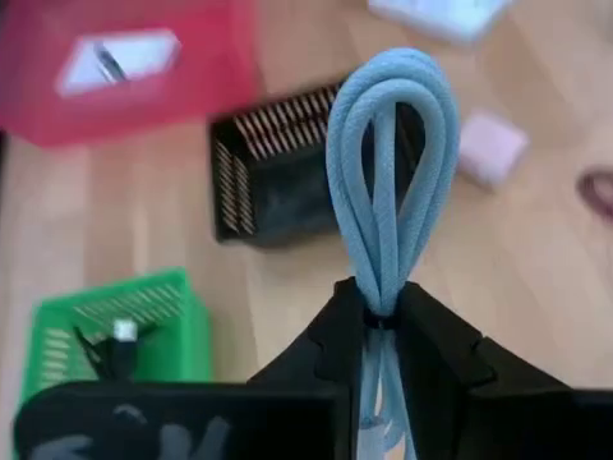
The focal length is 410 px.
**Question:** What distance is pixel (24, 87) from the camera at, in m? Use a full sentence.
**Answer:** In this image, the depth of pixel (24, 87) is roughly 0.433m.

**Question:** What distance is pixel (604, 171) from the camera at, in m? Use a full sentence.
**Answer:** In this image, the depth of pixel (604, 171) is roughly 0.281m.

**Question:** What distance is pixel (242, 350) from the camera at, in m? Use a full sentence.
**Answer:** In this image, the depth of pixel (242, 350) is roughly 0.294m.

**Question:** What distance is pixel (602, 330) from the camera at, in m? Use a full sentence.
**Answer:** In this image, the depth of pixel (602, 330) is roughly 0.240m.

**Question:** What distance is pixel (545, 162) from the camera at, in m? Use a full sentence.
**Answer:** In this image, the depth of pixel (545, 162) is roughly 0.295m.

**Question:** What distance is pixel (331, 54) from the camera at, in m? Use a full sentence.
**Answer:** In this image, the depth of pixel (331, 54) is roughly 0.399m.

